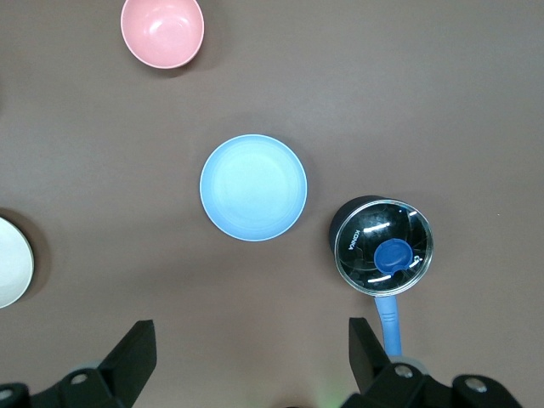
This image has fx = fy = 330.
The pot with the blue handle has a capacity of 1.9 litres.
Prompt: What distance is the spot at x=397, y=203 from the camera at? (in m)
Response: ~0.564 m

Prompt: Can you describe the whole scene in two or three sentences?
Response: Several pieces of kitchenware are spread out on a plain grey-brown surface, seen from above. There is a pink bowl, a light blue round dish, a white round item cut off by the left edge, and a dark pot with a clear lid and a blue handle. Black gripper parts show along the bottom edge.

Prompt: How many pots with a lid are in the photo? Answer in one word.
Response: One

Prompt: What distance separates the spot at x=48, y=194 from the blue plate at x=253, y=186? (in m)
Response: ~0.400 m

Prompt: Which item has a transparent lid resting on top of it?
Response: The dark pot

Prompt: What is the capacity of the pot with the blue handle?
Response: 1.9 litres

